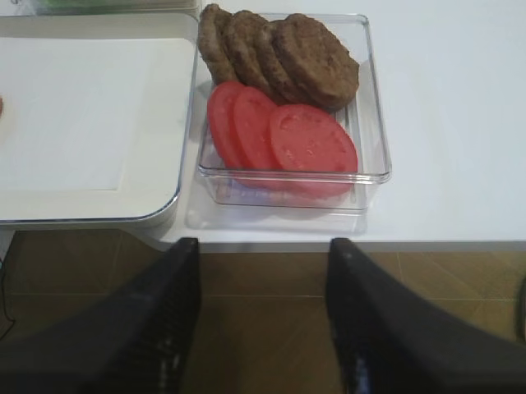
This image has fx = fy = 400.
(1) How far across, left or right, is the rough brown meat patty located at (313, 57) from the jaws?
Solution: 4.3 cm to the right.
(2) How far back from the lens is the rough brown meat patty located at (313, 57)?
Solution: 34.0 cm.
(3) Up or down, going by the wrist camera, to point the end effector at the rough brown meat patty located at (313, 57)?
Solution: Up.
